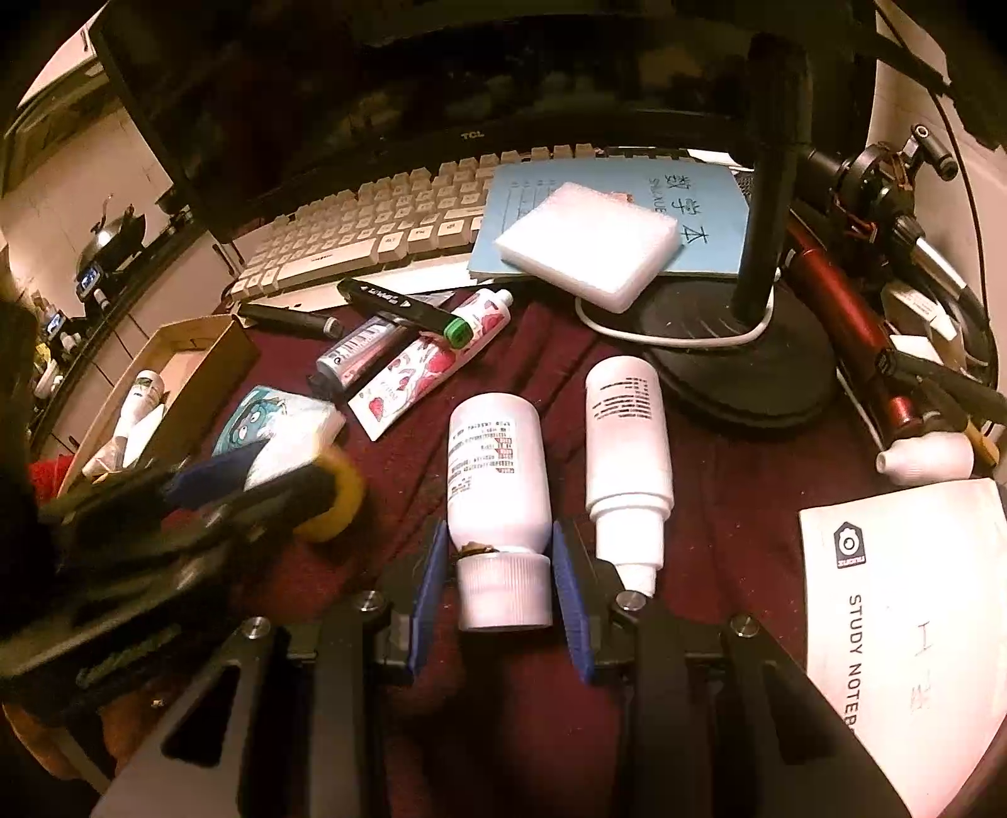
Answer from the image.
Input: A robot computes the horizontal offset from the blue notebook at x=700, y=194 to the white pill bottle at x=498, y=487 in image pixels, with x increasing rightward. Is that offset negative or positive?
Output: Negative.
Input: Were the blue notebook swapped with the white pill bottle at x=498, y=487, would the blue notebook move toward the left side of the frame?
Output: Yes.
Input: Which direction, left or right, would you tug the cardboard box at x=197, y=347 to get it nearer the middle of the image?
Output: Right.
